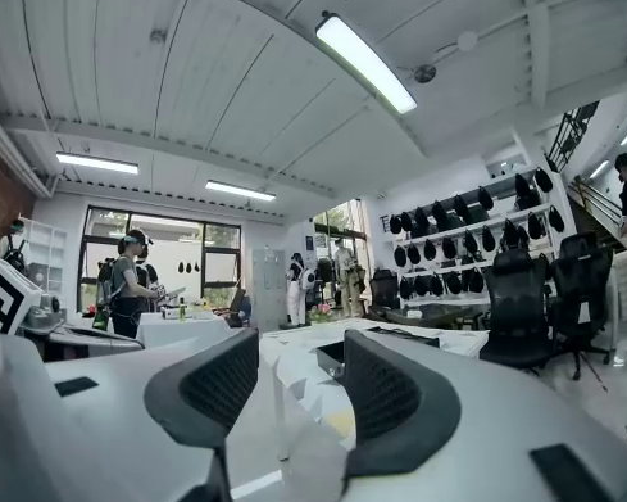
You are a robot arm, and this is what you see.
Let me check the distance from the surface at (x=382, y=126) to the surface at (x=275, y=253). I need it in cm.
Roughly 338.6 cm
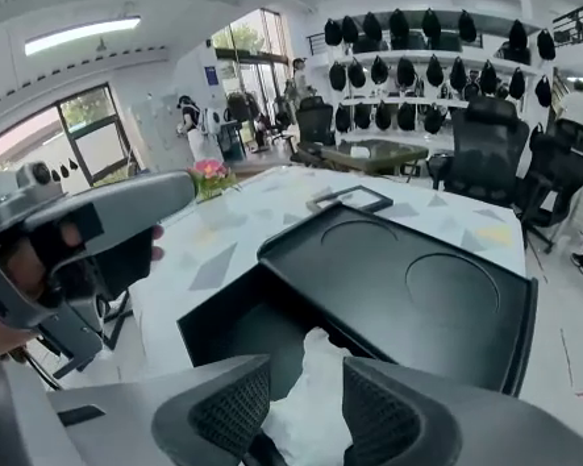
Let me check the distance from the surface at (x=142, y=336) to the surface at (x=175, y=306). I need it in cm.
Roughly 7.4 cm
